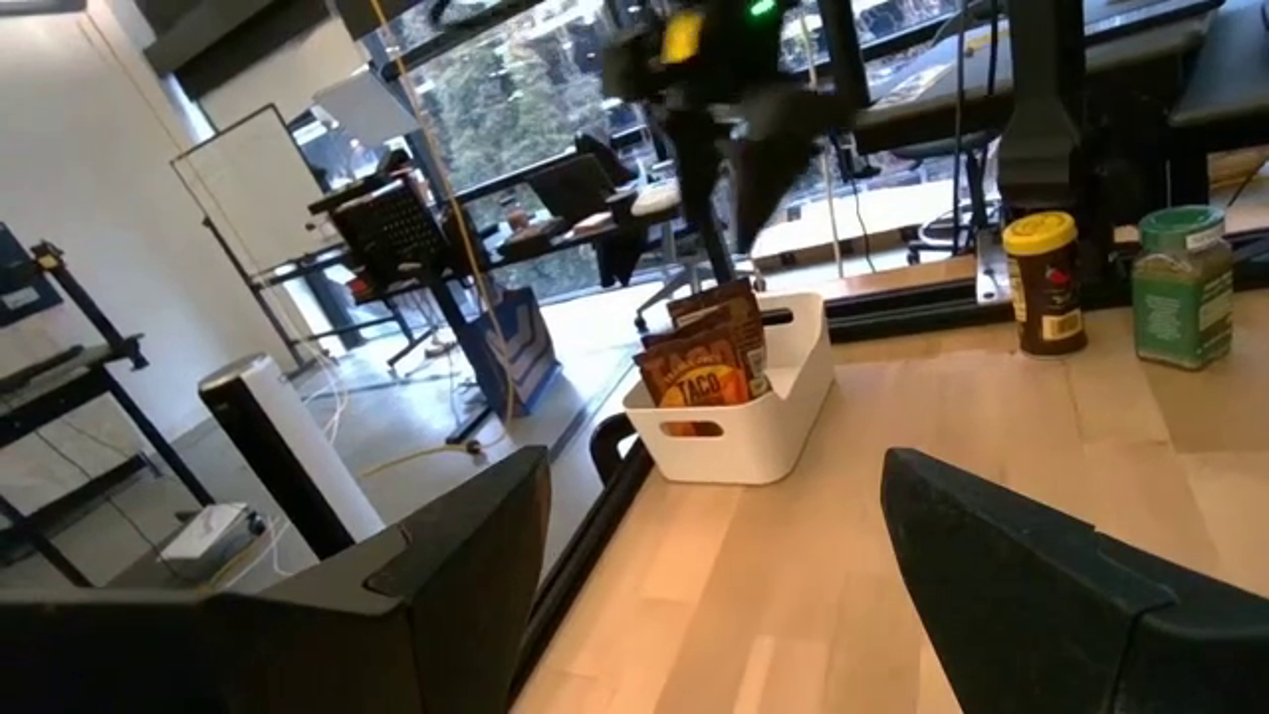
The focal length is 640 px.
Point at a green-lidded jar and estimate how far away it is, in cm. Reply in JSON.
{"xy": [1182, 270], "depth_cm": 42.4}
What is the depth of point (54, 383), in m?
2.33
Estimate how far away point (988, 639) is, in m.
0.08
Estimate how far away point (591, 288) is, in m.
3.69
